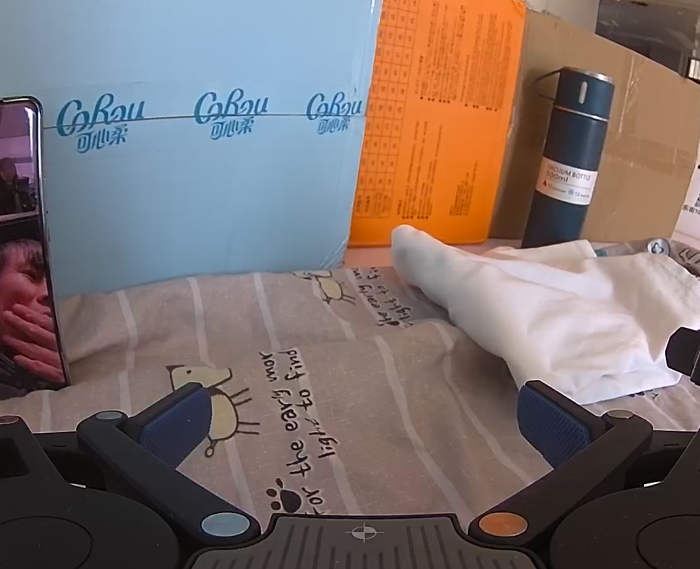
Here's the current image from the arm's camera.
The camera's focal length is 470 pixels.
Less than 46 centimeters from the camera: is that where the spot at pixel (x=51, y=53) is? Yes
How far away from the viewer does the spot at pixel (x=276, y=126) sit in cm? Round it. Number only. 32
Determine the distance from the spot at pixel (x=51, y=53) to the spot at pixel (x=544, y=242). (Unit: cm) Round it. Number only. 50
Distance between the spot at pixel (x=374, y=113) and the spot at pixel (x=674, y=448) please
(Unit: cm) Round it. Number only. 41
